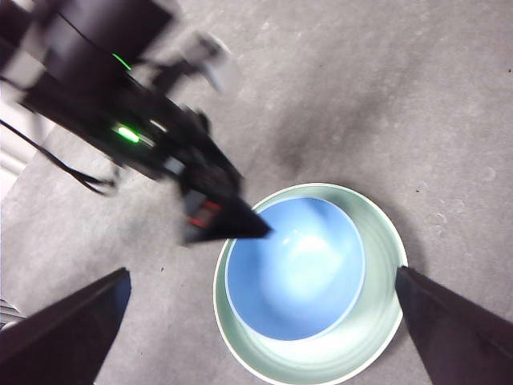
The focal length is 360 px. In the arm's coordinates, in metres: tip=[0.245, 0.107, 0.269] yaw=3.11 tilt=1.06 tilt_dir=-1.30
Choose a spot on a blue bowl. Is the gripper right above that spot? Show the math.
Blue bowl: at (294, 281)
Where the gripper would land: (400, 377)
Gap right in the picture ≈ -0.087 m
Gap up in the picture ≈ 0.093 m
Picture right, in the arm's axes = (cos(yaw), sin(yaw)) = (cos(3.11), sin(3.11)) = (-1.000, 0.032)
Picture up, in the arm's axes = (-sin(yaw), cos(yaw)) = (-0.032, -1.000)
Move = gap right × picture right + gap up × picture up = -0.087 × (-1.000, 0.032) + 0.093 × (-0.032, -1.000) = (0.084, -0.096) m
New position = tip + move = (0.245, 0.107) + (0.084, -0.096) = (0.329, 0.011) m
Length of the move = √(0.084² + (-0.096)²) = 0.128 m
Lined up (within 0.02 m)? 0.128 ≥ 0.02, so no
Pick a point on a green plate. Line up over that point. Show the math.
Green plate: at (329, 358)
Where the gripper would land: (400, 377)
Gap right in the picture ≈ -0.060 m
Gap up in the picture ≈ 0.018 m
Picture right, in the arm's axes = (cos(yaw), sin(yaw)) = (cos(3.11), sin(3.11)) = (-1.000, 0.032)
Picture up, in the arm's axes = (-sin(yaw), cos(yaw)) = (-0.032, -1.000)
Move = gap right × picture right + gap up × picture up = -0.060 × (-1.000, 0.032) + 0.018 × (-0.032, -1.000) = (0.059, -0.020) m
New position = tip + move = (0.245, 0.107) + (0.059, -0.020) = (0.304, 0.087) m
Length of the move = √(0.059² + (-0.020)²) = 0.062 m
Lined up to begin with (within 0.02 m)? 0.062 ≥ 0.02, so no
